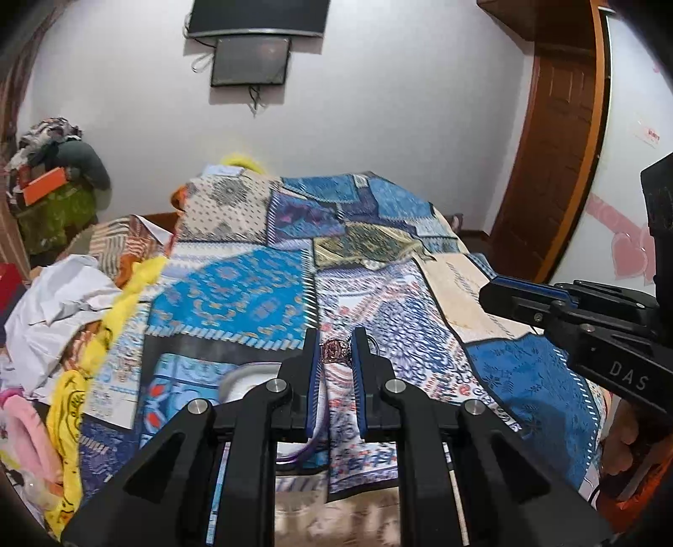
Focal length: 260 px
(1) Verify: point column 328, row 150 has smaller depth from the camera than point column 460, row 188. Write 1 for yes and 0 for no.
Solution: 1
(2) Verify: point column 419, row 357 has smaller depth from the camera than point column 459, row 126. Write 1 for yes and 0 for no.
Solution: 1
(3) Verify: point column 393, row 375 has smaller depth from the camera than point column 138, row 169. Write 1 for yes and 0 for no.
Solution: 1
